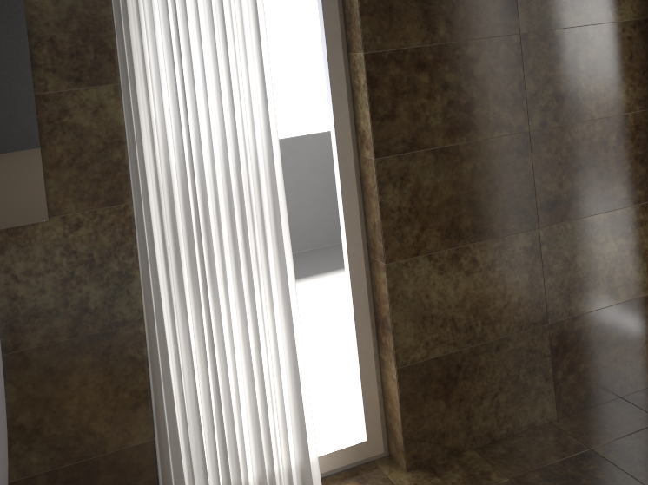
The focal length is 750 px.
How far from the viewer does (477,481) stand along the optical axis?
109 inches

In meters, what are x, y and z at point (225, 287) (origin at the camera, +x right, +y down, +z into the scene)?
(-0.30, 0.13, 2.39)

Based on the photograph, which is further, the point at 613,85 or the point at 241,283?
the point at 613,85

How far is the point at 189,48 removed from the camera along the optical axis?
85.2 inches

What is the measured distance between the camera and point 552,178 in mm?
2854

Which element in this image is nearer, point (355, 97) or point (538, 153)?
point (355, 97)

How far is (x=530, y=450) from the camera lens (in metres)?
2.91

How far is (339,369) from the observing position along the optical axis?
3668mm

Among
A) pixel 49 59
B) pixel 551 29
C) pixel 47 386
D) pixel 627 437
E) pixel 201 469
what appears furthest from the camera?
pixel 627 437

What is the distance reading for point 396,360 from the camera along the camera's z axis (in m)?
2.74

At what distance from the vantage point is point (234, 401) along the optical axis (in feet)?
8.18

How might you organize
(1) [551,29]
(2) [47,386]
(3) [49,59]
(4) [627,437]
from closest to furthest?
1. (3) [49,59]
2. (2) [47,386]
3. (1) [551,29]
4. (4) [627,437]

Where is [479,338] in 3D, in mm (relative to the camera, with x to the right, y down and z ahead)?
(545, 321, 2863)

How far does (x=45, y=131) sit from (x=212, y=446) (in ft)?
3.52

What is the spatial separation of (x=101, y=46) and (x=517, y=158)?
153cm

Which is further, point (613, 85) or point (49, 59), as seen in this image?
point (613, 85)

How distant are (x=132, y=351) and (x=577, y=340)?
1.66 metres

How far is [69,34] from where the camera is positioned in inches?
80.8

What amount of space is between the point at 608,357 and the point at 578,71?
110 cm

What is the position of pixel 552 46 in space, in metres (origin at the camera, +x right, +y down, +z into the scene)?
(0.85, -0.71, 2.74)

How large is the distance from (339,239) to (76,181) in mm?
3417

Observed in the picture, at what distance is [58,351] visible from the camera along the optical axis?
7.43 ft

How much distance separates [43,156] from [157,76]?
39 centimetres
